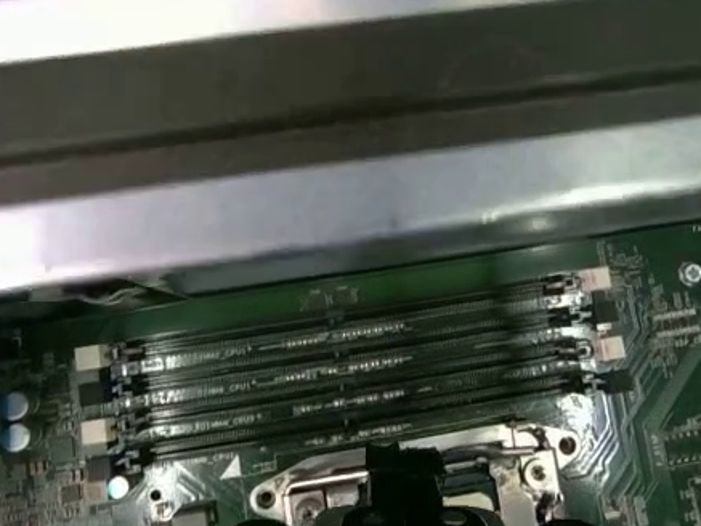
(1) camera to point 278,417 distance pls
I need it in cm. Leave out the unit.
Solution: 19.8
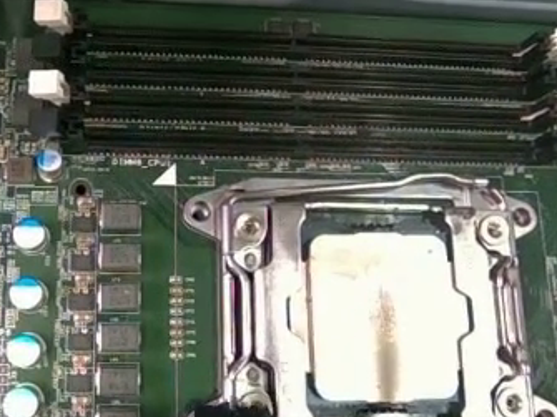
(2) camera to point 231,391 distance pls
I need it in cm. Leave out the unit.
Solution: 17.1
